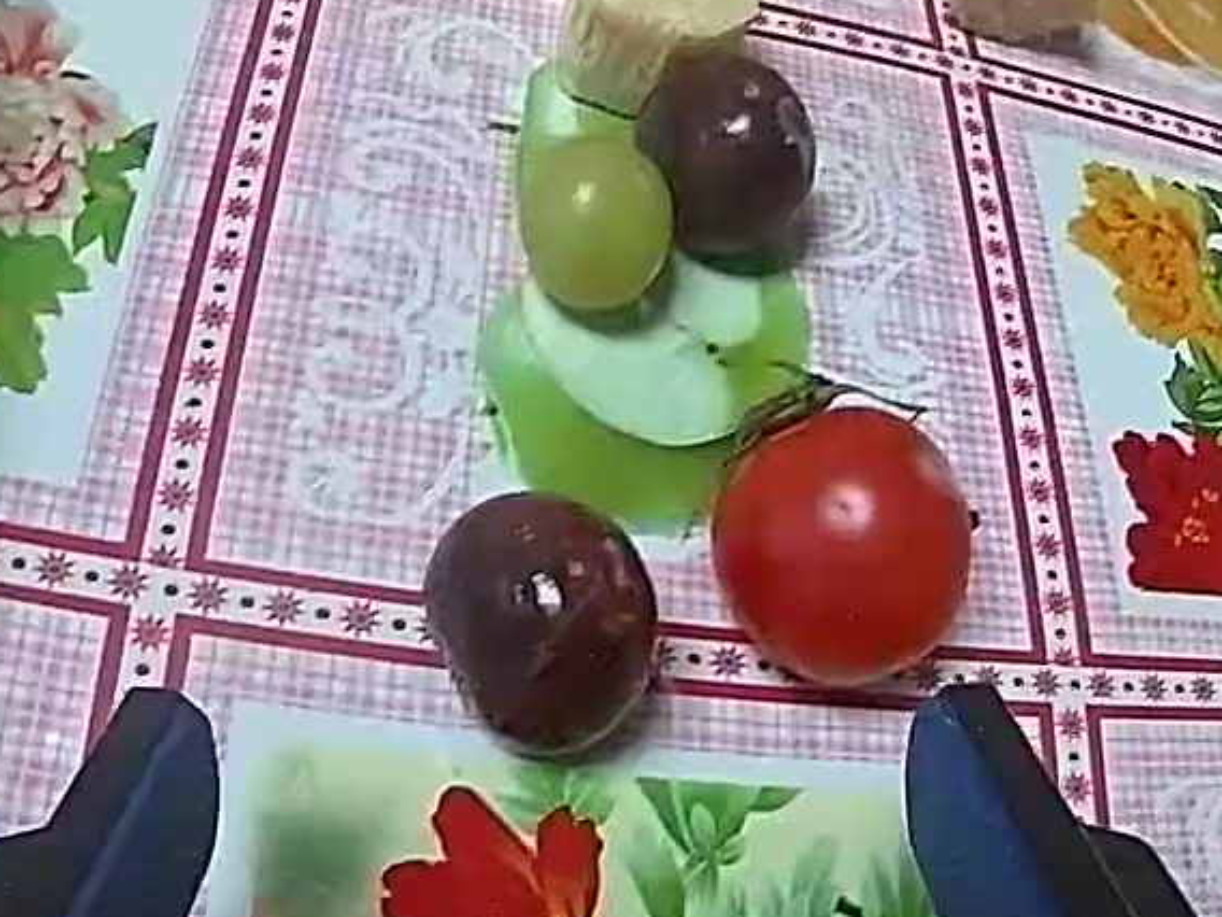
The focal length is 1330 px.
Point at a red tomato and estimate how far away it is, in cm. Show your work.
Location: (844, 519)
Edge pixels: (787, 429), (901, 666)
Apparent span = √((901 - 787)² + (666 - 429)²) = 263 px
Physical span ≈ 3.2 cm
Depth = focal length × physical span / apparent span = 1330 × 3.2 / 263 = 16.2 cm
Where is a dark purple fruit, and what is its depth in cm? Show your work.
Location: (545, 618)
Edge pixels: (487, 499), (606, 738)
Apparent span = √((606 - 487)² + (738 - 499)²) = 267 px
Physical span ≈ 3.0 cm
Depth = focal length × physical span / apparent span = 1330 × 3.0 / 267 = 14.9 cm
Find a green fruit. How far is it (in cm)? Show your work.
Location: (594, 209)
Edge pixels: (585, 136), (607, 314)
Apparent span = √((607 - 585)² + (314 - 136)²) = 179 px
Physical span ≈ 2.5 cm
Depth = focal length × physical span / apparent span = 1330 × 2.5 / 179 = 18.6 cm
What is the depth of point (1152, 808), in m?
0.165
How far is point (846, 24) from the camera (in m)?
0.240
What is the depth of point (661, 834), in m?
0.152
